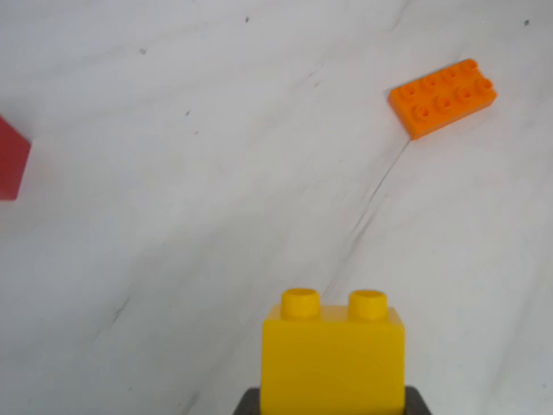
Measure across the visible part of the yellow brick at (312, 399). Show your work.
Real size: about 2.9 cm
Edges: (260, 398), (403, 402)
Size in pixels = sqrt((403 - 260)^2 + (402 - 398)^2) = 143 px
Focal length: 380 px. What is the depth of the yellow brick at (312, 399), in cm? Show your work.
Distance = focal length * real size / size in pixels = 380 * 2.9 / 143 = 7.7 cm
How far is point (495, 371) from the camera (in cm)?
18.8
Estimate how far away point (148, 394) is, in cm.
16.9
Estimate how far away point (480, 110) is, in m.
0.249
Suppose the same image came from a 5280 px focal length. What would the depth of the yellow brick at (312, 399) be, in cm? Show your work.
Distance = focal length * real size / size in pixels = 5280 * 2.9 / 143 = 107.1 cm
